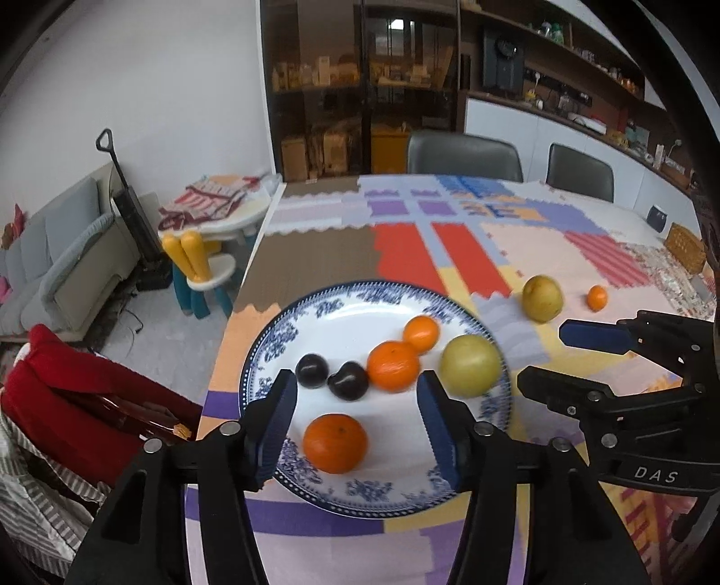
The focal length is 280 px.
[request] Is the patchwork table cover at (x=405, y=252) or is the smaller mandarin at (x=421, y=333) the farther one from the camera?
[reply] I'd go with the patchwork table cover.
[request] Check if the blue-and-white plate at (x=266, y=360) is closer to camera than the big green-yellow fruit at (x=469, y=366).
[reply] No.
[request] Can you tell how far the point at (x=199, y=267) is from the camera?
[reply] Approximately 104.0 cm.
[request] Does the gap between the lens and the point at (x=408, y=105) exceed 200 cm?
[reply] No.
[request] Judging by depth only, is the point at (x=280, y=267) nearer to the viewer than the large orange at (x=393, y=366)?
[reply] No.
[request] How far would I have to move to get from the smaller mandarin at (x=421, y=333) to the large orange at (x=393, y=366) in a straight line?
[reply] That's roughly 4.4 cm.
